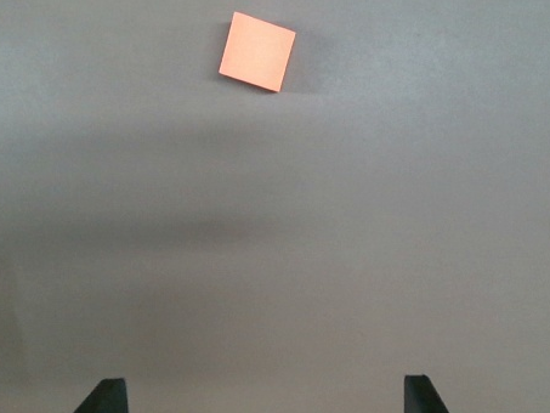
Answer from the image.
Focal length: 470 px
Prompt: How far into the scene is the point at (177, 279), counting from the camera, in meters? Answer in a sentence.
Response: It's roughly 0.581 meters from the lens.

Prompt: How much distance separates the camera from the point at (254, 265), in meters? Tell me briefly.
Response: Approximately 0.571 meters.

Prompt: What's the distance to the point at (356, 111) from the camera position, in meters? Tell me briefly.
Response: Approximately 0.524 meters.

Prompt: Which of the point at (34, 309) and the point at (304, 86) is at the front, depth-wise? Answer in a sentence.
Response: The point at (304, 86) is nearer.

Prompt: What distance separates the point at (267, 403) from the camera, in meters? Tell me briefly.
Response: 0.611 meters or so.

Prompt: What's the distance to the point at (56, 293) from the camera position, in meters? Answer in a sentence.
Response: That's 0.594 meters.

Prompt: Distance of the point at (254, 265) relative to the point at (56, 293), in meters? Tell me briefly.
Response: 0.251 meters

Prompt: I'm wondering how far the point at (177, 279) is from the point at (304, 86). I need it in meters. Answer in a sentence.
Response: My estimate is 0.275 meters.

